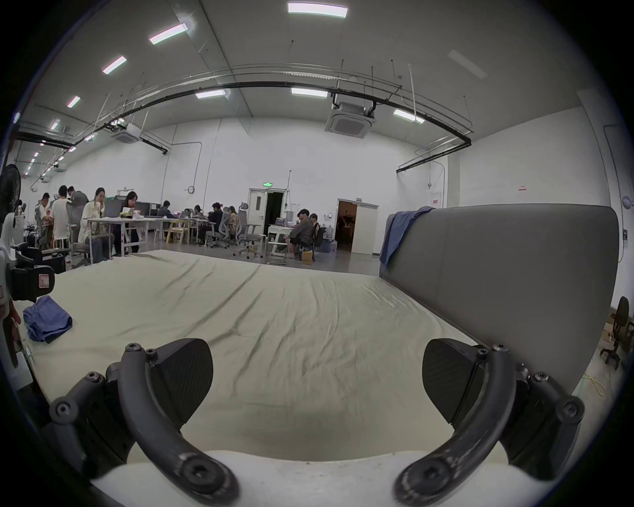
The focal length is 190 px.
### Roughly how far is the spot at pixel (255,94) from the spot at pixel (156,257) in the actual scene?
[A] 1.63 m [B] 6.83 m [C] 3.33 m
B

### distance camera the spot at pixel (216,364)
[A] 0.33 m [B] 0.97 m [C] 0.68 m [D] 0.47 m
A

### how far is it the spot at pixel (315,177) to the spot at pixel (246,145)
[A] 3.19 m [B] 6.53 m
A

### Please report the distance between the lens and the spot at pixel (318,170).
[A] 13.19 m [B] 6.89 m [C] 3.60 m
B

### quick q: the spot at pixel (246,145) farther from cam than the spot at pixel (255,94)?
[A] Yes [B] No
A

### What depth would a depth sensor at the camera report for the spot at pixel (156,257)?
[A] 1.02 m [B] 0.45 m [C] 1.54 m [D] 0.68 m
A

